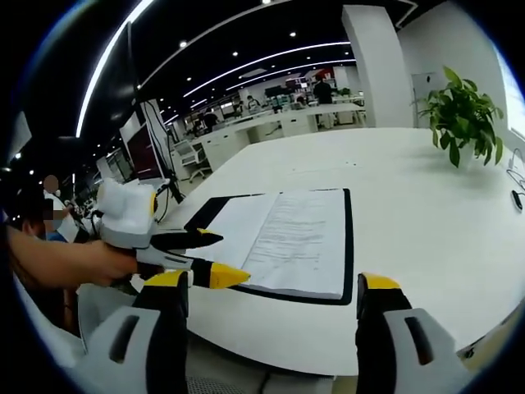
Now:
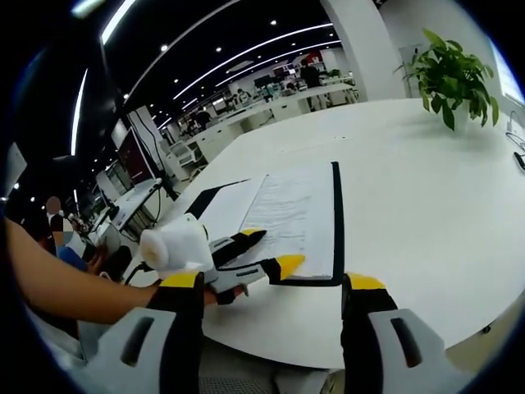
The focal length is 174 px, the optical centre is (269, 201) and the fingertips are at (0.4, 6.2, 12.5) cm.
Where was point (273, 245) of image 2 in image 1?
[288, 263]
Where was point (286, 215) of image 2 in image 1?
[301, 236]
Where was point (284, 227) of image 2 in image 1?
[299, 249]
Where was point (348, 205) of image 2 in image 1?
[358, 232]
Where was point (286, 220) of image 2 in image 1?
[301, 241]
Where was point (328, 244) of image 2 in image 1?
[339, 266]
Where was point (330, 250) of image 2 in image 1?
[341, 273]
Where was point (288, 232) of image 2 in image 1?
[303, 254]
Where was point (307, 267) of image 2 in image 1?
[320, 285]
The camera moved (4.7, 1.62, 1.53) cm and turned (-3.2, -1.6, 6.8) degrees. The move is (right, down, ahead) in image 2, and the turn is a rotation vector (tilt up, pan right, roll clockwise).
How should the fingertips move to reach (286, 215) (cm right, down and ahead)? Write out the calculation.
Same point in image 1: (301, 236)
Lens distortion: small
Corrected for the turn = (301, 236) rotated by (3.2, 1.6, -6.8) degrees = (309, 222)
Parallax in x = 309 - 286 = 23 px
Pixels from centre = 309 - 269 = 40 px
Depth = (focal length · move right - pixels from centre · move ahead) / parallax = (174 · 4.7 - 40 · 1.53) / 23 = (817.8 - 61.2) / 23 = 756.6 / 23 = 32.9 cm
Right of the camera = (x - centre x) · depth / focal length = (286 - 269) · 32.9 / 174 = 3.2 cm
Down from the camera = (y - centre y) · depth / focal length = (215 - 201) · 32.9 / 174 = 2.6 cm
From the fingertips = (right, down, depth) - fingertips = (3.2, 2.6, 32.9) - (0.4, 6.2, 12.5) = (2.8, -3.6, 20.4) cm
Between the fingers? no
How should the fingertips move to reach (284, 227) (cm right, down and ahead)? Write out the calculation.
Same point in image 1: (299, 249)
Lens distortion: too large to triangulate
Depth ≈ 30.0 cm
Right of the camera = (x - centre x) · depth / focal length = (284 - 269) · 30.0 / 174 = 2.6 cm
Down from the camera = (y - centre y) · depth / focal length = (227 - 201) · 30.0 / 174 = 4.5 cm
From the fingertips = (right, down, depth) - fingertips = (2.6, 4.5, 30.0) - (0.4, 6.2, 12.5) = (2.2, -1.7, 17.5) cm
Between the fingers? no
